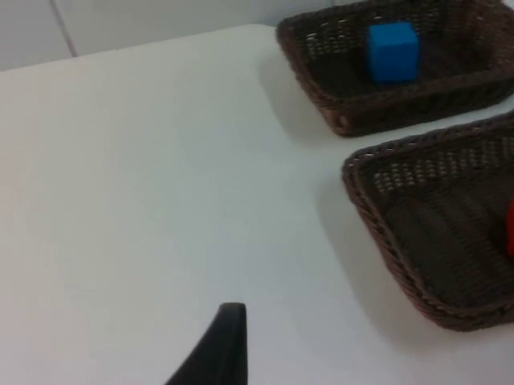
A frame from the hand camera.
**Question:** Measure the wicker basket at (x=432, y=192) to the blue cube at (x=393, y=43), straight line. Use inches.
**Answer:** approximately 7.4in

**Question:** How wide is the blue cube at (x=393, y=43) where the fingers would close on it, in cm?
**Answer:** approximately 5.7cm

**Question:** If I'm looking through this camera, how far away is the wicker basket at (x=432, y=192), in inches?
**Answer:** approximately 19.7in

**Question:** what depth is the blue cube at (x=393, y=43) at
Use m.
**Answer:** approximately 0.571m

